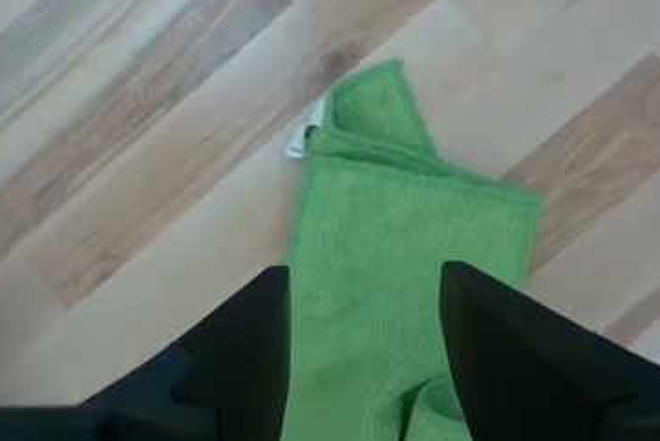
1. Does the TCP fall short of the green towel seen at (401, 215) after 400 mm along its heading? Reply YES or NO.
NO
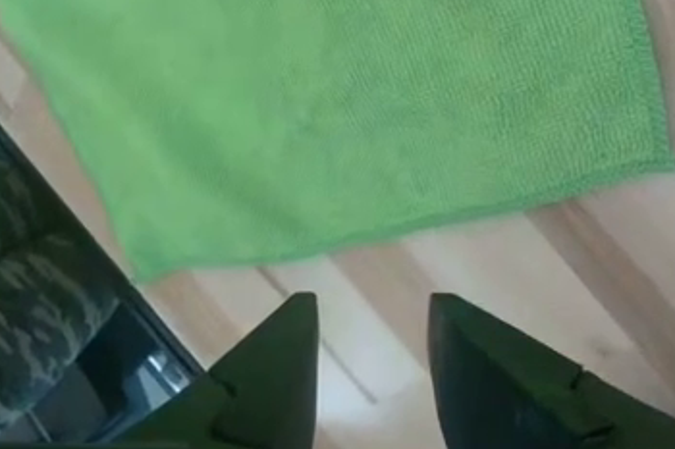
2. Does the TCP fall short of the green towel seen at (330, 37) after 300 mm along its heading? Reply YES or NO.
NO
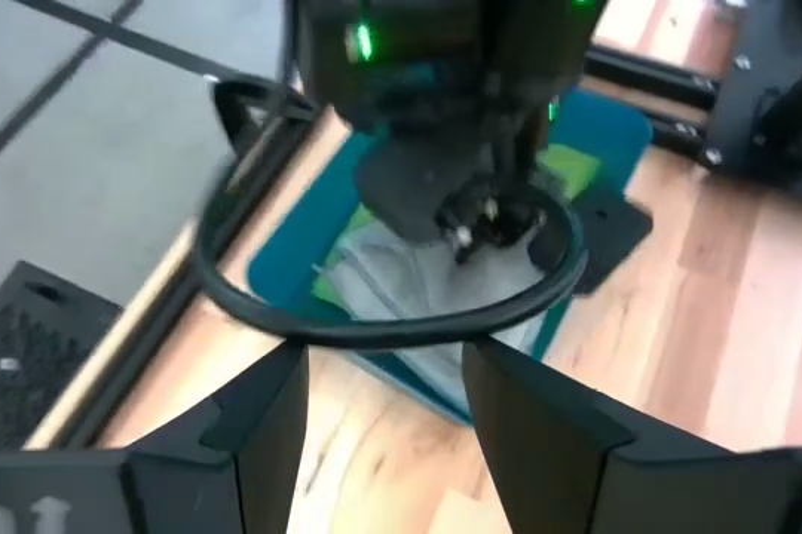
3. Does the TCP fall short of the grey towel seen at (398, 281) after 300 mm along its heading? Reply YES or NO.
NO
